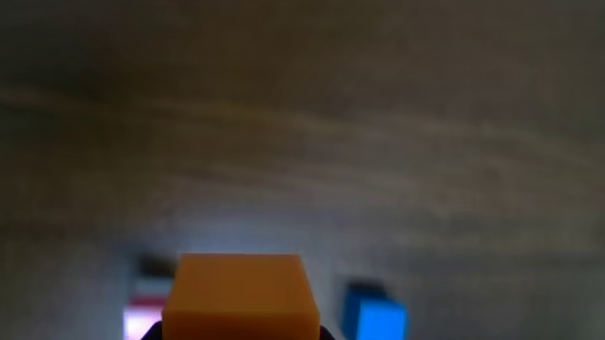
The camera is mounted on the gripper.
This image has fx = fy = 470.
farther from viewpoint the orange cube at pixel 240,308 vs the spot at pixel 5,333: The spot at pixel 5,333
range the spot at pixel 225,52 to the orange cube at pixel 240,308: 20.6 centimetres
depth to the spot at pixel 533,249: 31.1 centimetres
depth of the spot at pixel 225,52: 26.2 centimetres
range the spot at pixel 533,249 to the spot at pixel 523,159: 5.6 centimetres
estimated 3D distance, the spot at pixel 492,136 to the spot at pixel 5,333: 30.5 centimetres
distance from camera to the spot at pixel 359,129: 28.1 centimetres
the spot at pixel 151,60 z-depth: 25.1 centimetres
